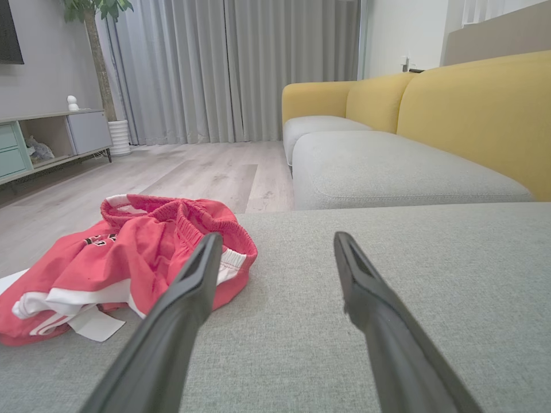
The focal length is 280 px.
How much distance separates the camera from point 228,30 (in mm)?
3418

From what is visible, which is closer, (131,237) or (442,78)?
(131,237)

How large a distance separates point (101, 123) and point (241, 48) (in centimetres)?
187.9

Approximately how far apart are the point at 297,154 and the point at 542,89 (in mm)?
889

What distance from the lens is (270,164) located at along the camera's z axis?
2.497 m

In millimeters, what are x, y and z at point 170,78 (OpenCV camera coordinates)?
(-1336, -1622, 3595)

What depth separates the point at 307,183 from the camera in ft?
2.760

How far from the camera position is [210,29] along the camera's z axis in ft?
11.196

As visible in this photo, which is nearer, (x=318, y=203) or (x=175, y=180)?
(x=318, y=203)

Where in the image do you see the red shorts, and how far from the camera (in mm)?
[138, 257], 228 mm

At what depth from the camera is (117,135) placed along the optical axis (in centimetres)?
303.7

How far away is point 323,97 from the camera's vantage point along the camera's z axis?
111.10 inches

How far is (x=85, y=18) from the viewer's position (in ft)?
9.006

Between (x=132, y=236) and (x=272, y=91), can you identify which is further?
(x=272, y=91)

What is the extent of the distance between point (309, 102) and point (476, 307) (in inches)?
113.07

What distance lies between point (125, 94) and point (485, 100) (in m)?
3.946

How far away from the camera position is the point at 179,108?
12.178 feet

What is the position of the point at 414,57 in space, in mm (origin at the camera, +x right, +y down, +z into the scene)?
(1026, -1108, 2080)
